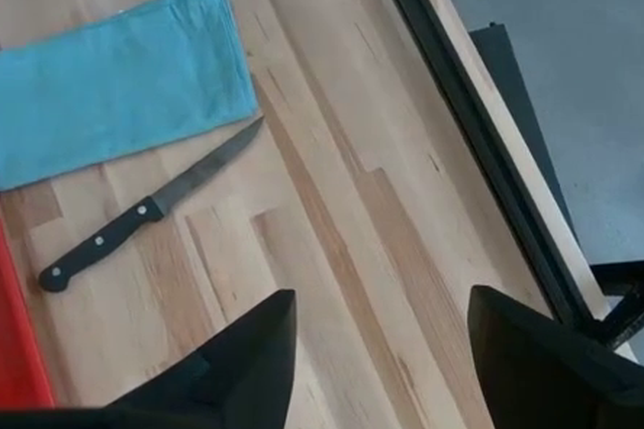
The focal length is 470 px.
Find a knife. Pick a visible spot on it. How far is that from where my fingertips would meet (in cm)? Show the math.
Where the fingertips would meet: at (381, 306), depth ≈ 10.9 cm
Knife: at (151, 209), depth ≈ 36.3 cm
Ahead = object depth - fingertip depth = 36.3 - 10.9 = 25.4 cm
Right of the fingertips ≈ -15.3 cm
Down from the fingertips ≈ -3.2 cm
Total distance = sqrt(ahead^2 + right^2 + down^2) = sqrt(25.4^2 + (-15.3)^2 + (-3.2)^2) = 29.8 cm
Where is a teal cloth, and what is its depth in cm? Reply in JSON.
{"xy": [129, 84], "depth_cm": 38.2}
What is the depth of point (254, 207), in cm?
37.3
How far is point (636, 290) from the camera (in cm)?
33.7
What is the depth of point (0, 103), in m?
0.376
